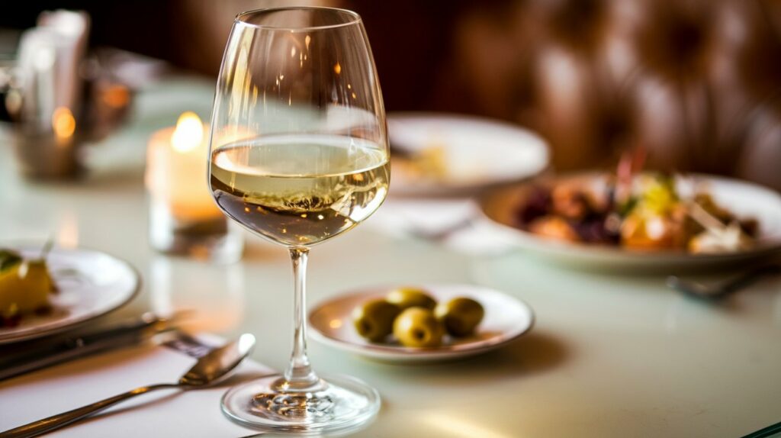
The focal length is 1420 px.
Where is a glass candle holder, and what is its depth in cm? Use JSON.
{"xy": [187, 197], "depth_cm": 96.7}
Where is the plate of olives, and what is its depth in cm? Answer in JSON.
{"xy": [420, 322], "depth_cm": 76.0}
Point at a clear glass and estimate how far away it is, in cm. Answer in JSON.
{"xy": [299, 178], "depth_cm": 67.9}
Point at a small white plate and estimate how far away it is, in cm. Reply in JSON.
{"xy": [484, 340], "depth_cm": 77.2}
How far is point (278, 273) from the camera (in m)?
0.92
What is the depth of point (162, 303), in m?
0.86
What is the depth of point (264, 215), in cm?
69.1
